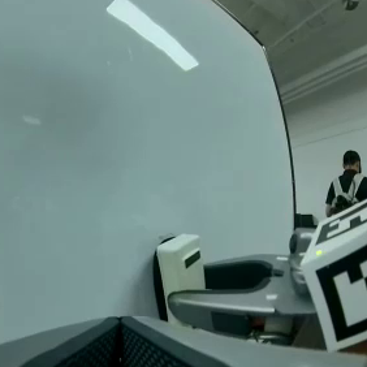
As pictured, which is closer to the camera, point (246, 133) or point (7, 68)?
point (7, 68)

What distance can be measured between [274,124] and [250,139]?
0.562 ft

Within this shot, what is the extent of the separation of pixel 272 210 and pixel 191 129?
28.6 centimetres

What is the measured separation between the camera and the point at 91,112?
16.3 cm

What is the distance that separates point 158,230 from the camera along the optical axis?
0.203 m

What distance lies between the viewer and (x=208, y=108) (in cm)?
30.2

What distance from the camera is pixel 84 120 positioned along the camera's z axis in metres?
0.157

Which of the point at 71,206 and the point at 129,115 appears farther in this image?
the point at 129,115

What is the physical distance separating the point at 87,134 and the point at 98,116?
2.2 centimetres

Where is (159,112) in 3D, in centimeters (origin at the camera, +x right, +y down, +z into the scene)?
(-2.4, -8.2, 22.6)

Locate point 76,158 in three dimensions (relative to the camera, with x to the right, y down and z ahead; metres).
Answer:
(-0.086, -0.024, 0.146)

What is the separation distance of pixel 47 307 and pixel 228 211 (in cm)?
26.6

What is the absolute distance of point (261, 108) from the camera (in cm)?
46.2

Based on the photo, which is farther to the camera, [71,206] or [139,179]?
[139,179]

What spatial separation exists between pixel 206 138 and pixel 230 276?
17.8 cm

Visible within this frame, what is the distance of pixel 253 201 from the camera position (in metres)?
0.372

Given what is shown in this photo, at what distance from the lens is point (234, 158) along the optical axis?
1.106 feet

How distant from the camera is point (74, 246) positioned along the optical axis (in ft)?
0.441

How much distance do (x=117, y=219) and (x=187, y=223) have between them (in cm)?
9.4

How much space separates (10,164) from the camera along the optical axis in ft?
0.346

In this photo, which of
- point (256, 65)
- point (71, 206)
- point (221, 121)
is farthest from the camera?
point (256, 65)

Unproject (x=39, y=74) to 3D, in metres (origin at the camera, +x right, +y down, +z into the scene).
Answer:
(-0.114, -0.102, 0.132)

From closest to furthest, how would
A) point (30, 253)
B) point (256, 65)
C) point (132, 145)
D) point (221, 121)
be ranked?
point (30, 253), point (132, 145), point (221, 121), point (256, 65)
